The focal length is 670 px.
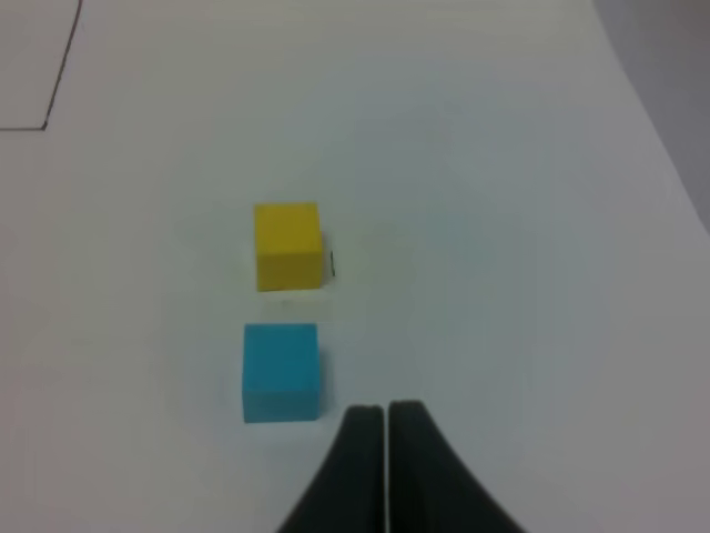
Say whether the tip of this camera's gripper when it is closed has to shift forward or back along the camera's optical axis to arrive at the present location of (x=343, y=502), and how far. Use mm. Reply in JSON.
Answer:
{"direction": "back", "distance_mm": 35}

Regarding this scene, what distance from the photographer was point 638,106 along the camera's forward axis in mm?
556

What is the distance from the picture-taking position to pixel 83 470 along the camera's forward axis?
0.336 meters

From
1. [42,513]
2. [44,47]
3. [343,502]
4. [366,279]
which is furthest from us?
[44,47]

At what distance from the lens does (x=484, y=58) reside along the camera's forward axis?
58.4 centimetres

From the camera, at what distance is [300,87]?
539mm

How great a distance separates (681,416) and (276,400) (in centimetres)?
22.7

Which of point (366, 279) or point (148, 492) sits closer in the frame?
point (148, 492)

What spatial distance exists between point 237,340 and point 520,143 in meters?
0.272

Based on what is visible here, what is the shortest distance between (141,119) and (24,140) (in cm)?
8.0

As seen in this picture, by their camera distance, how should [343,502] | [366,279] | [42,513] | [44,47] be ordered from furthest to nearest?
[44,47] → [366,279] → [42,513] → [343,502]

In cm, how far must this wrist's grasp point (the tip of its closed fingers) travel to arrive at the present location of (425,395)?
26.2

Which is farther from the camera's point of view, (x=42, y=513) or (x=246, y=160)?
(x=246, y=160)

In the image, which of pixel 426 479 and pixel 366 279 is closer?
pixel 426 479

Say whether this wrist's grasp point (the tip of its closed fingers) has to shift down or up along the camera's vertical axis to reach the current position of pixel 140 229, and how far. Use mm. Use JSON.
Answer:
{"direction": "up", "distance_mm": 58}

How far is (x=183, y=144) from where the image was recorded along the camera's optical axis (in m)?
0.486

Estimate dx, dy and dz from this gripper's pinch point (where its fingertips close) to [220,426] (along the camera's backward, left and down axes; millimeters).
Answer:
(-236, 75, 52)

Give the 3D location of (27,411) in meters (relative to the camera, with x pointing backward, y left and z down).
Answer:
(-0.353, 0.170, 0.073)

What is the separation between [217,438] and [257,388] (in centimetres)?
4.2

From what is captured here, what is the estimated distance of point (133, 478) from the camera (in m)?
0.336

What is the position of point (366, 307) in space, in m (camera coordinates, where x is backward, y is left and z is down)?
(-0.411, -0.009, 0.022)

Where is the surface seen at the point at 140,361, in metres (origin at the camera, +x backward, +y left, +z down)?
(-0.376, 0.119, 0.051)

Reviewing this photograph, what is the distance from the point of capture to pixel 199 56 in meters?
0.551

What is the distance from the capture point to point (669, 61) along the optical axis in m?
0.540

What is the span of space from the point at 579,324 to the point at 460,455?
0.394ft

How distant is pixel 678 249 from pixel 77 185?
0.408 m

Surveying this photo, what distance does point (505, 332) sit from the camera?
0.407 metres
